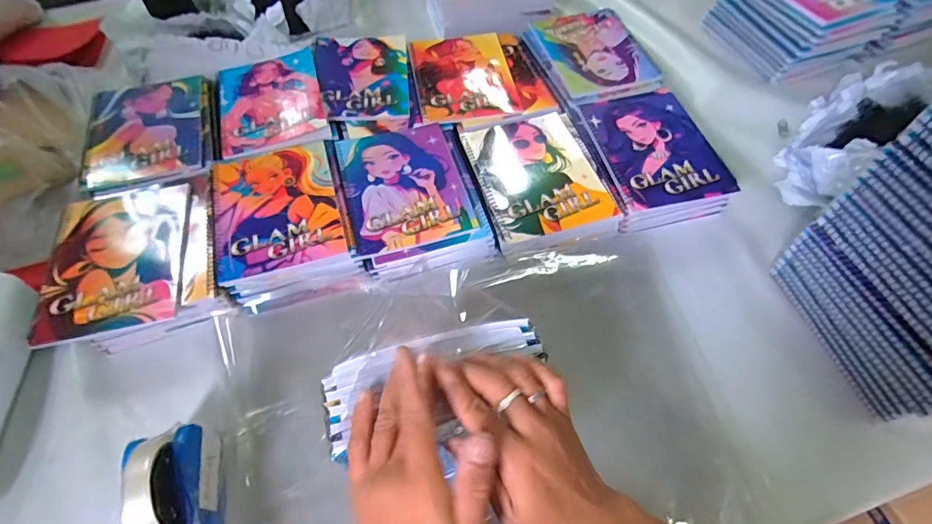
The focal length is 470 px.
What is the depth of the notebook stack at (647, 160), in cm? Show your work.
Edge pixels: (638, 94), (683, 220)
Actual span ≈ 18.6 cm
Span in the image = √((683 − 638)² + (220 − 94)²) = 134 px
Distance from the camera = focal length × actual span / span in the image = 470 × 18.6 / 134 = 65.2 cm
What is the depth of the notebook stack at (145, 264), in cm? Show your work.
Edge pixels: (31, 347), (236, 304)
Actual span ≈ 25.3 cm
Span in the image = √((236 − 31)² + (347 − 304)²) = 209 px
Distance from the camera = focal length × actual span / span in the image = 470 × 25.3 / 209 = 56.9 cm
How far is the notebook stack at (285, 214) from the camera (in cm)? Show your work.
Edge pixels: (257, 155), (291, 295)
Actual span ≈ 18.5 cm
Span in the image = √((291 − 257)² + (295 − 155)²) = 144 px
Distance from the camera = focal length × actual span / span in the image = 470 × 18.5 / 144 = 60.4 cm
